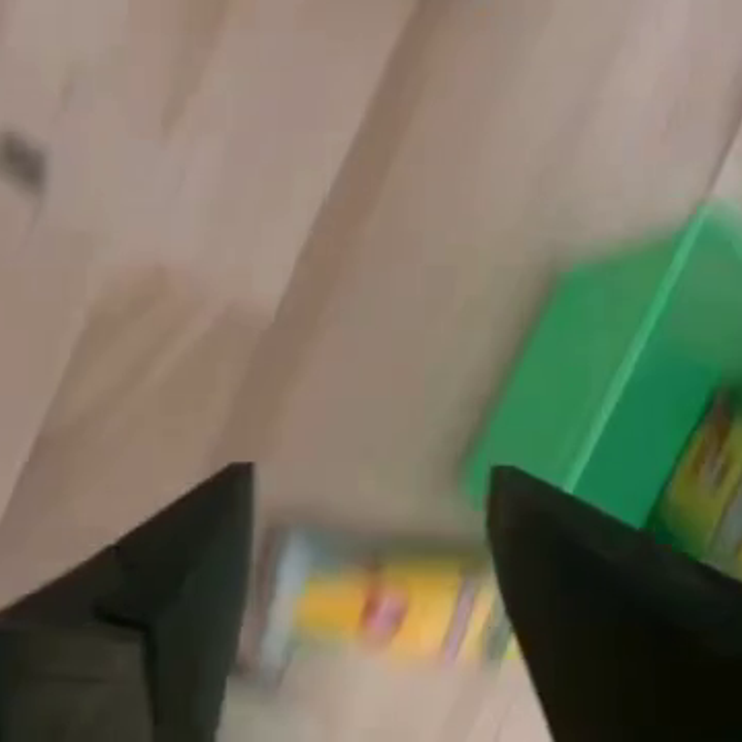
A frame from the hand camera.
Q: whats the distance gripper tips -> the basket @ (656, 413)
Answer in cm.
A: 19.1 cm
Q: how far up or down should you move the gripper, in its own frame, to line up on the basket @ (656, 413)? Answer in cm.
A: down 4.9 cm
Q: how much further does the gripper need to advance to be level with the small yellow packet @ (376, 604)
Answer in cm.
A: 6.8 cm
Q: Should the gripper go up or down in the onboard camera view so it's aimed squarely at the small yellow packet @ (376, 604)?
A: down
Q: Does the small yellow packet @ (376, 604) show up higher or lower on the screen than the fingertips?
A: lower
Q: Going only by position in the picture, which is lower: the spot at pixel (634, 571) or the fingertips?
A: the spot at pixel (634, 571)
